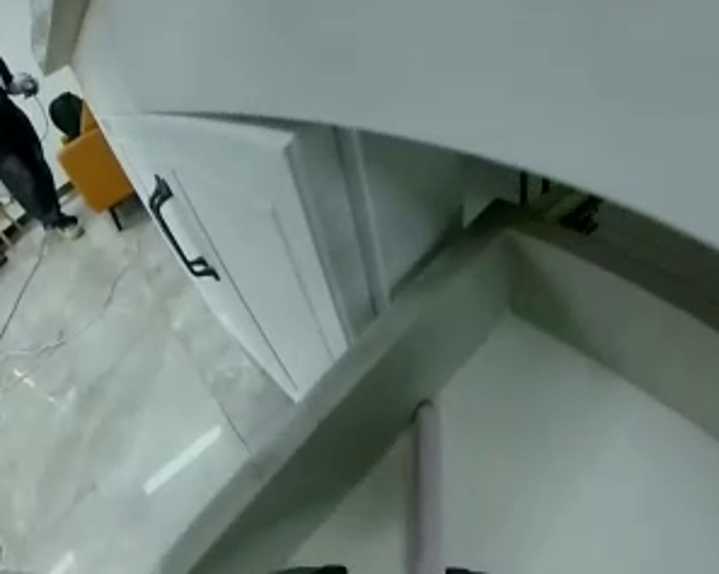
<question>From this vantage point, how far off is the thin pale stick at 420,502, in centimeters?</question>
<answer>Its depth is about 13.4 cm.</answer>
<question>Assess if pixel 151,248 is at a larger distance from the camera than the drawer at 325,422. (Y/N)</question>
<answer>Y.</answer>
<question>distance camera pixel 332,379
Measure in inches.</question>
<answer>Roughly 5.3 in.</answer>
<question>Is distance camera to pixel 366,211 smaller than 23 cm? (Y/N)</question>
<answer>Y.</answer>
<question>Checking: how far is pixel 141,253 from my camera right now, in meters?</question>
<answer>1.642 m from the camera.</answer>
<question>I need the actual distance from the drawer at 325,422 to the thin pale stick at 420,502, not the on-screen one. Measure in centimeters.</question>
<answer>It's about 5.8 cm.</answer>
